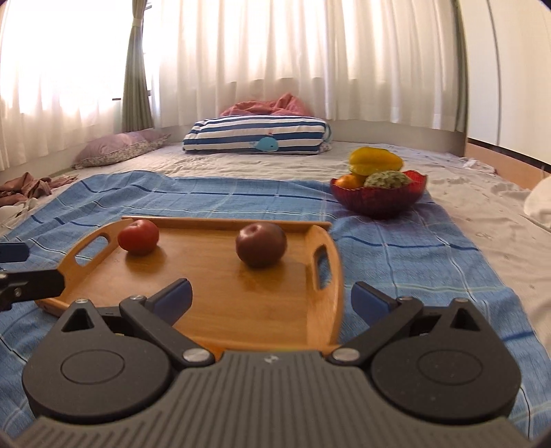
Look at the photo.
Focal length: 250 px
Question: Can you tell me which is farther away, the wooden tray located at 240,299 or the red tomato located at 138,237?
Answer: The red tomato.

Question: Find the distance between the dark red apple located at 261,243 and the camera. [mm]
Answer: 305mm.

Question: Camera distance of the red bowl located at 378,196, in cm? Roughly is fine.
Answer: 45cm.

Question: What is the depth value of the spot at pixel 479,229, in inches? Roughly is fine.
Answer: 16in.

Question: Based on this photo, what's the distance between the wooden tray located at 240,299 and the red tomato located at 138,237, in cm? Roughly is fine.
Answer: 18cm.

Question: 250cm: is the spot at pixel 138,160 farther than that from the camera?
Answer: No.

